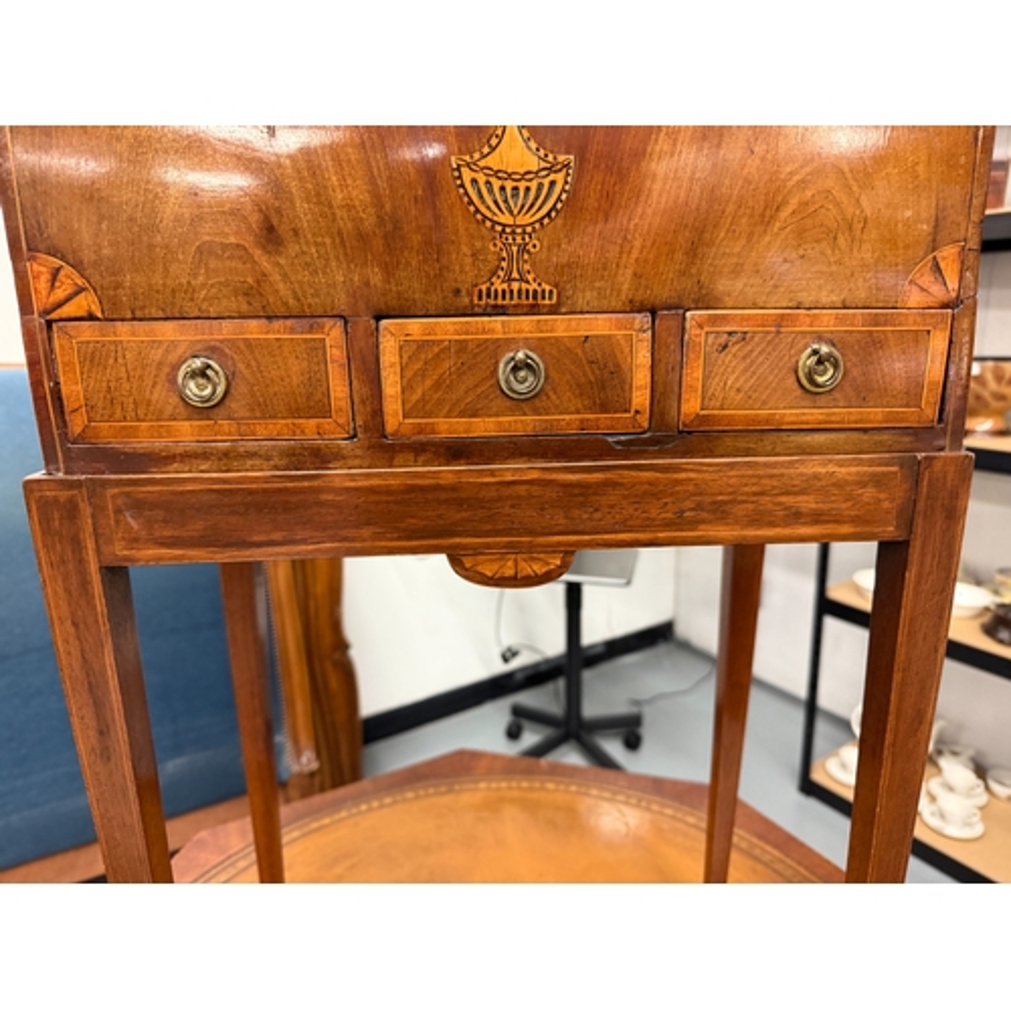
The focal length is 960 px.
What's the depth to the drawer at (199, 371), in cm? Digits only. 47.0
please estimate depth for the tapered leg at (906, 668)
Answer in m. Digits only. 0.508
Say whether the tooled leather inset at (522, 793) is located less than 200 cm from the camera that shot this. yes
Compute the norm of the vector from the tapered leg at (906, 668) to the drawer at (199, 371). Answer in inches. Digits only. 15.5
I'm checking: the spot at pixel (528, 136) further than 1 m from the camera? no
